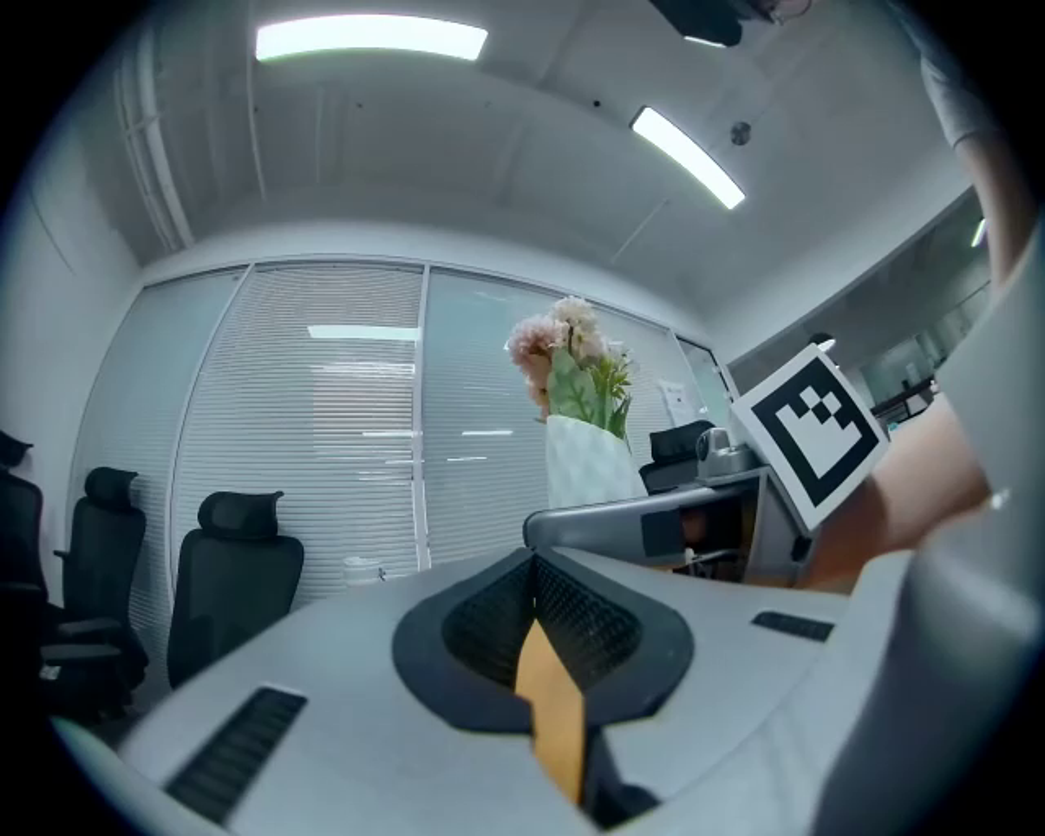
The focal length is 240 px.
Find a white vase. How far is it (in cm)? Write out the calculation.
Pixel: (590, 462)
Edge pixels: (548, 461), (631, 457)
Apparent size = √((631 - 548)² + (461 - 457)²) = 83 px
Physical size ≈ 5.5 cm
Depth = focal length × physical size / apparent size = 240 × 5.5 / 83 = 15.9 cm
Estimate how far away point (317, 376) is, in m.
0.821
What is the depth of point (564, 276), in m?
1.725
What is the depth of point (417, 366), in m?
1.006
